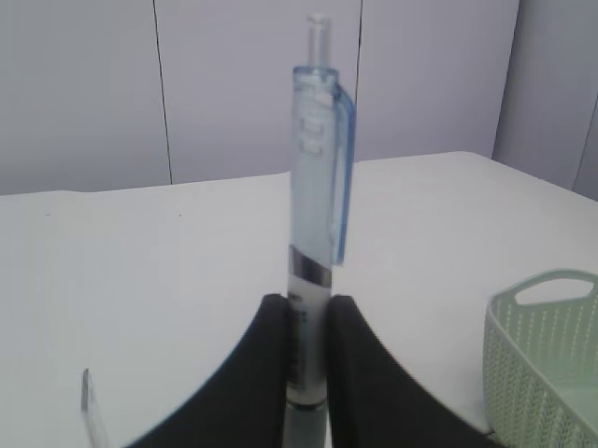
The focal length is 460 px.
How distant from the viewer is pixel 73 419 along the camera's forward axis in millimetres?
324

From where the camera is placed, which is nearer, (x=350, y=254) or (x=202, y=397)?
(x=202, y=397)

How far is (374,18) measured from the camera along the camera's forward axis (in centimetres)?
85.2

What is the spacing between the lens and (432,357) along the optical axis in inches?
15.38

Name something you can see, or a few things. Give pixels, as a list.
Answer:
- clear blue-clipped pen [316, 187]

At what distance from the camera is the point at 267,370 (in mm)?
83

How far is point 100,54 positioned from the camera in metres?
0.718

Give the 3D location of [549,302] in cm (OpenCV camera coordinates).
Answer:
(18.4, 6.9, 34.0)

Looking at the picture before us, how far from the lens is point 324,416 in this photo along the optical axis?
0.126m

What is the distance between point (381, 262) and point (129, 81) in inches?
19.85

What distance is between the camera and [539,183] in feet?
2.626

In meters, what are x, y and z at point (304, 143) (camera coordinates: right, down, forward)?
(0.001, -0.016, 0.112)

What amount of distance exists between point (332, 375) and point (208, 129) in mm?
761

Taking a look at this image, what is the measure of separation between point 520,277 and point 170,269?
0.388m

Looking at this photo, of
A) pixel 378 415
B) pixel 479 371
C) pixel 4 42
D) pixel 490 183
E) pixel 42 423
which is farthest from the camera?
pixel 490 183

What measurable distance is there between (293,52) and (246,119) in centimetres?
14.7

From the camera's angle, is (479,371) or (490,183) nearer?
(479,371)

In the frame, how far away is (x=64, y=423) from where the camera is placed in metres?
0.321
